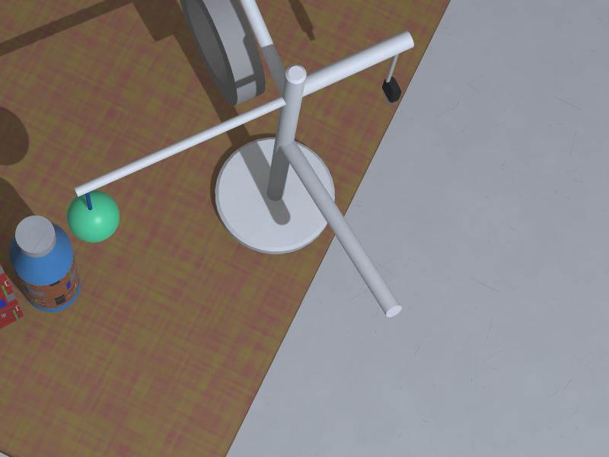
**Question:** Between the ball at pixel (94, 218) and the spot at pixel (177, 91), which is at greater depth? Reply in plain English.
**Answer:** Of the two, the ball at pixel (94, 218) and the spot at pixel (177, 91), the farther is the spot at pixel (177, 91).

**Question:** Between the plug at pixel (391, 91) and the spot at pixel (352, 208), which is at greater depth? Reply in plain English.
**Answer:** Of the two, the plug at pixel (391, 91) and the spot at pixel (352, 208), the farther is the spot at pixel (352, 208).

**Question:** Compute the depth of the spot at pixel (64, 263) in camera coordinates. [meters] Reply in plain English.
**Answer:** Along the camera's viewing axis, the spot at pixel (64, 263) is 1.23 metres out.

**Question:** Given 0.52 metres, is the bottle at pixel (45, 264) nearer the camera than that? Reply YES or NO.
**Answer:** NO

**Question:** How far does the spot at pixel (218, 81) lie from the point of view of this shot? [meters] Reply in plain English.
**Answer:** Seen from the camera, the spot at pixel (218, 81) lies at a depth of 1.25 metres.

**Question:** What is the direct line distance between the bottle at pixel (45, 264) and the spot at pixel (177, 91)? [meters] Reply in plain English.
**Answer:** Between the bottle at pixel (45, 264) and the spot at pixel (177, 91), the distance is 0.25 metres.

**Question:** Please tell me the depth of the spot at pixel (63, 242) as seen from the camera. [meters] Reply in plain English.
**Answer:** Looking through the camera, the spot at pixel (63, 242) is about 1.23 metres away.

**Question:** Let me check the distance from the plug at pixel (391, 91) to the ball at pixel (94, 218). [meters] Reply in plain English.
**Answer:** The segment joining the plug at pixel (391, 91) and the ball at pixel (94, 218) has a length of 0.25 metres.

